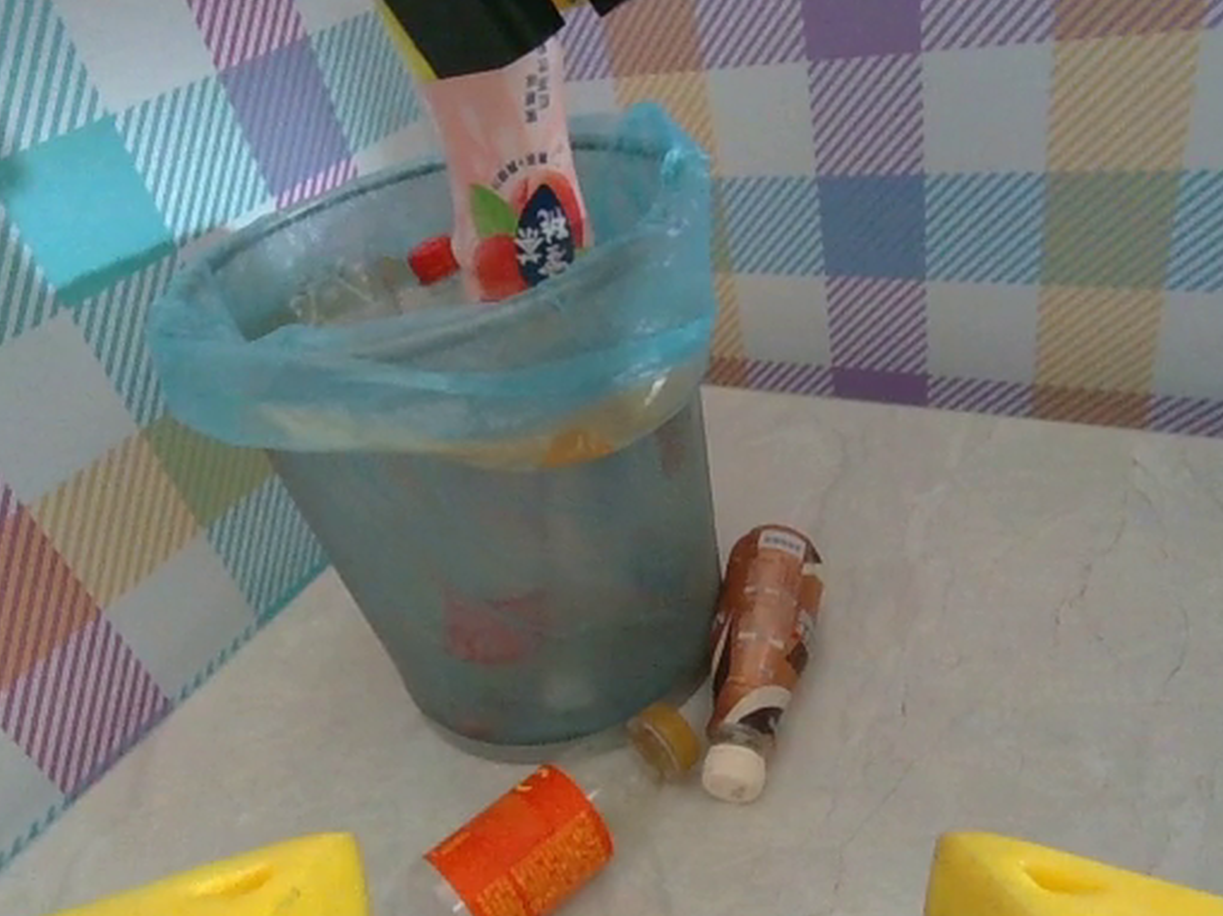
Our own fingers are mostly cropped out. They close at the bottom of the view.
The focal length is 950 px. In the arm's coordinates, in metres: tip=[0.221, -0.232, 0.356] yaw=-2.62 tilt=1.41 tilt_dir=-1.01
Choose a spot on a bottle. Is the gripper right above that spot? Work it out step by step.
Bottle: at (504, 871)
Going straight down, the gripper lands: below the picture
Offset right in the picture ≈ -0.121 m
Offset up in the picture ≈ 0.203 m
Picture right, in the arm's axes = (cos(yaw), sin(yaw)) = (cos(-2.62), sin(-2.62)) = (-0.867, -0.498)
Picture up, in the arm's axes = (-sin(yaw), cos(yaw)) = (0.498, -0.867)
Move = offset right × picture right + offset up × picture up = -0.121 × (-0.867, -0.498) + 0.203 × (0.498, -0.867) = (0.206, -0.116) m
New position = tip + move = (0.221, -0.232) + (0.206, -0.116) = (0.427, -0.348) m
Length of the move = √(0.206² + (-0.116)²) = 0.236 m
Lined up (within 0.02 m)? 0.236 ≥ 0.02, so no
